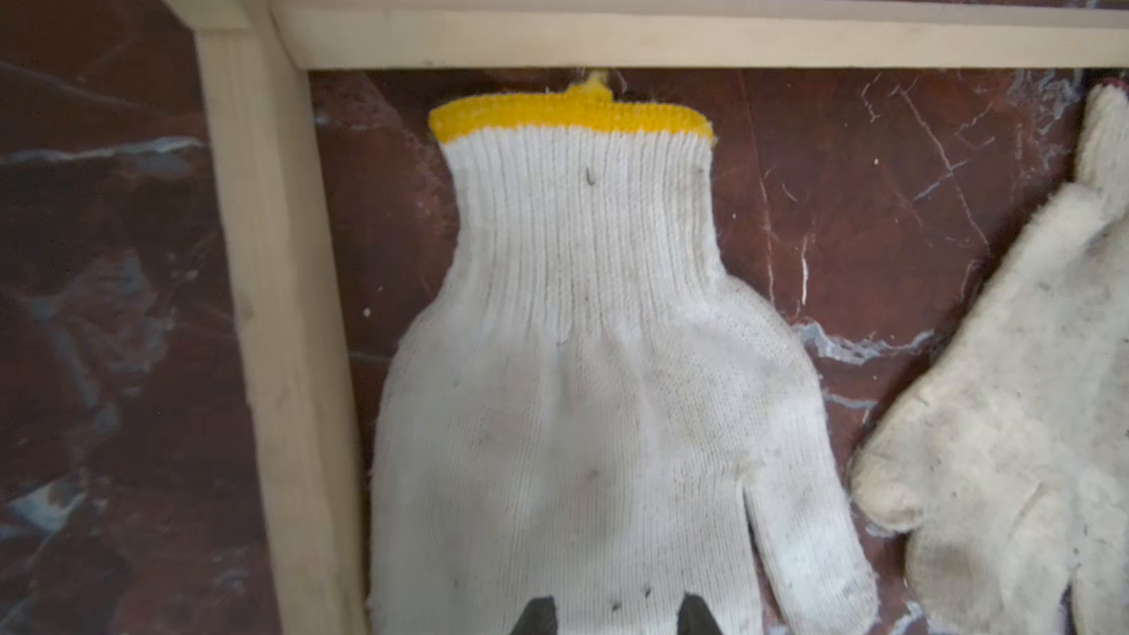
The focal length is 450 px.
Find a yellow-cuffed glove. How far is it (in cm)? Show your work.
Pixel: (594, 398)
Opposite edges: (380, 408), (839, 481)
Size in the image = sqrt((839 - 380)**2 + (481 - 408)**2) = 465 px
Actual size ~ 13.2 cm
Depth = focal length * actual size / size in the image = 450 * 13.2 / 465 = 12.8 cm
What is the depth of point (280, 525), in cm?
9.0
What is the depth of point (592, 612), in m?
0.12
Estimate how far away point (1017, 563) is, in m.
0.15
